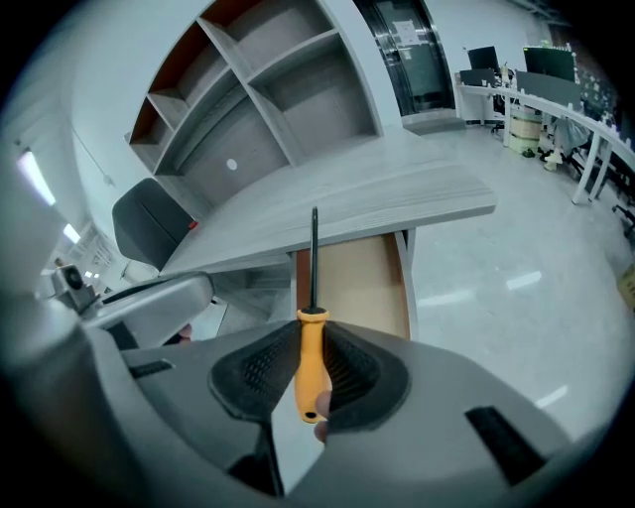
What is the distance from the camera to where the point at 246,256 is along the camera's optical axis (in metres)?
0.22

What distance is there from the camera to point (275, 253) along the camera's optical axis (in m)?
0.20

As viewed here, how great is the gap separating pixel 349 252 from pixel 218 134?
0.65 m

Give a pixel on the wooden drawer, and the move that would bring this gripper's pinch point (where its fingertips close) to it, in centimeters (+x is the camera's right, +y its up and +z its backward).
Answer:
[364,282], offset (9.4, -0.2, -15.2)

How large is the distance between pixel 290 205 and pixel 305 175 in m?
0.12

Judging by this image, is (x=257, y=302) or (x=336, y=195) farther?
(x=257, y=302)

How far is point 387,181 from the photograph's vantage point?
177 mm

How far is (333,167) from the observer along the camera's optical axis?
0.936 feet

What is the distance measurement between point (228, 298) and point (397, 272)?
2.795 feet

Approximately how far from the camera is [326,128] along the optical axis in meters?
0.40

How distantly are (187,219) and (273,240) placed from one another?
917 millimetres

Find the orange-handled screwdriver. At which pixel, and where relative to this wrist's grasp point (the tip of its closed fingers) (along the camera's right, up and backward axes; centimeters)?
(312, 369), offset (0.4, -3.8, 0.9)

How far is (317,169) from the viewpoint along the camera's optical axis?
31.9 centimetres

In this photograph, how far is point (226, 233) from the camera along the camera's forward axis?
12.86 inches

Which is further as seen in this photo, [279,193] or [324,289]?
[279,193]

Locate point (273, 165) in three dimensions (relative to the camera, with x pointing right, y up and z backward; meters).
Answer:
(-0.167, 0.337, -0.524)

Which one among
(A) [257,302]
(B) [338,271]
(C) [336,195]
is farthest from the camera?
(A) [257,302]

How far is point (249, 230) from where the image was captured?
0.879ft

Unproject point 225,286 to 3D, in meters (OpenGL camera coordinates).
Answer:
(-0.504, -0.192, -0.750)
